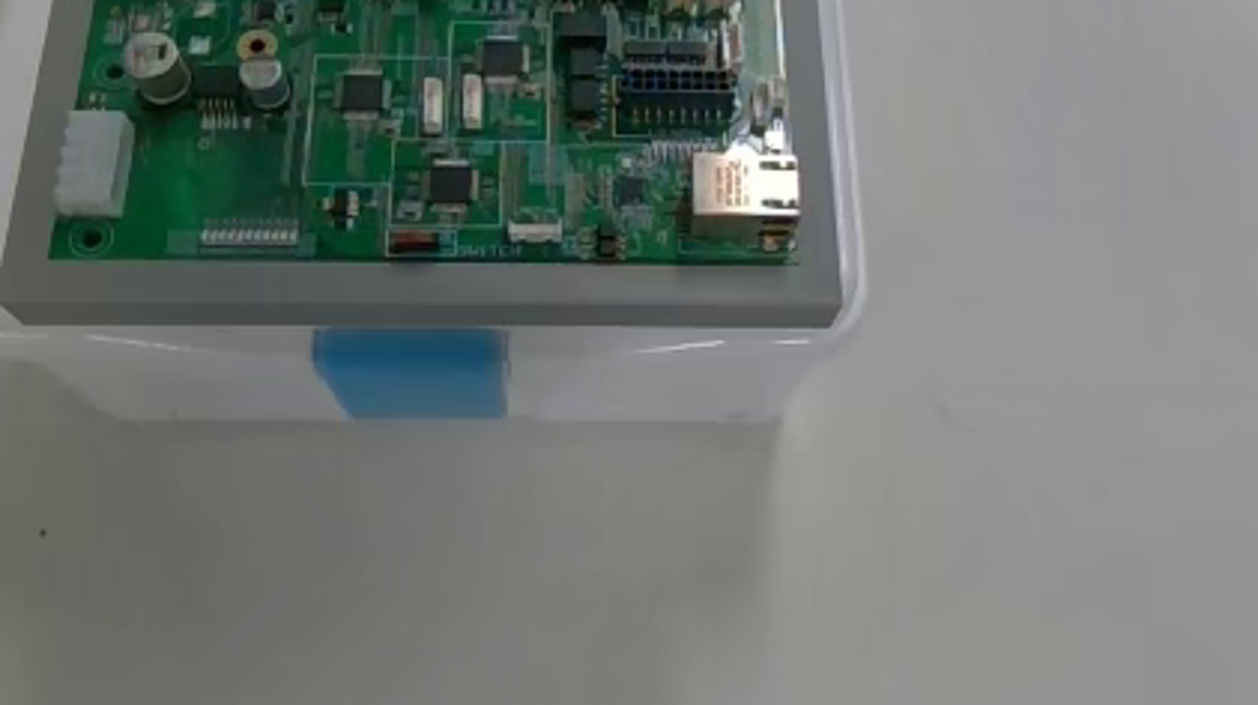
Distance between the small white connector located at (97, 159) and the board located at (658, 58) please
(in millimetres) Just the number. 133
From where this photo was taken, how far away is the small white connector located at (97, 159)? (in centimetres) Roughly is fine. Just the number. 26
